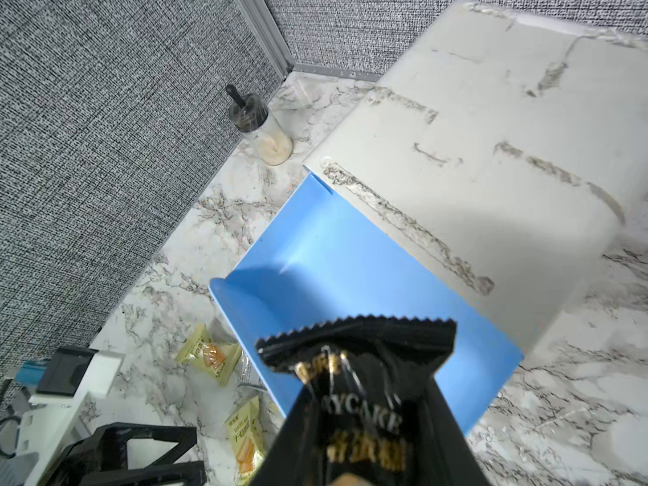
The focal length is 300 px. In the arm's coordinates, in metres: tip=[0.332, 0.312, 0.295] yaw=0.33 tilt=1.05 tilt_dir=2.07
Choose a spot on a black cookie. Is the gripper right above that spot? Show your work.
Black cookie: pixel (356, 354)
Where the gripper would land: (367, 391)
Error right in the picture: about 0.004 m
Error up in the picture: about 0.006 m
Picture right, in the arm's axes = (cos(yaw), sin(yaw)) = (cos(0.33), sin(0.33)) = (0.946, 0.324)
Picture up, in the arm's axes = (-sin(yaw), cos(yaw)) = (-0.324, 0.946)
Move = error right * picture right + error up * picture up = 0.004 * (0.946, 0.324) + 0.006 * (-0.324, 0.946) = (0.002, 0.007) m
Target = tip + move = (0.332, 0.312) + (0.002, 0.007) = (0.334, 0.319) m
Distance to move = sqrt(0.002^2 + 0.007^2) = 0.007 m
Lined up (within 0.02 m)? 0.007 < 0.02, so yes
